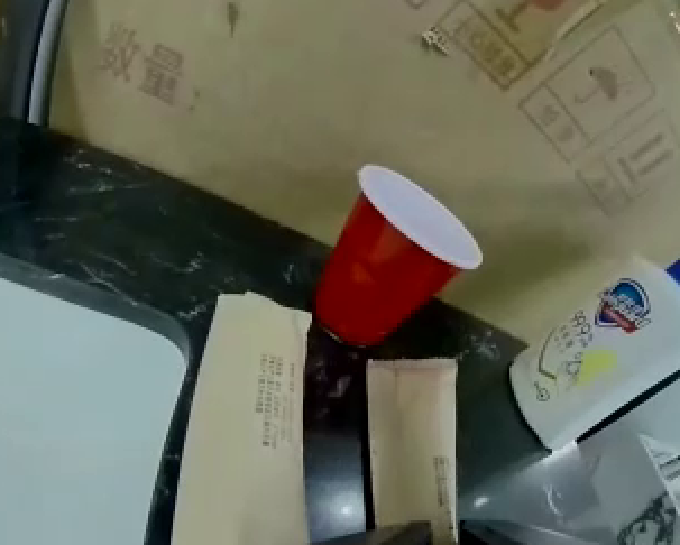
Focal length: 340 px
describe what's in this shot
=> A red cup with a white inside stands on a dark marbled surface with two beige paper packets in front, a white bottle to the right and printed cardboard behind.
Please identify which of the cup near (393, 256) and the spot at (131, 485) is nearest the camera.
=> the spot at (131, 485)
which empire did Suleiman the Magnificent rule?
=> the Ottoman Empire
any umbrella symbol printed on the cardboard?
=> yes, at the upper right
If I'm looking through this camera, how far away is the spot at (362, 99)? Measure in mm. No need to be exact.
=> 190 millimeters
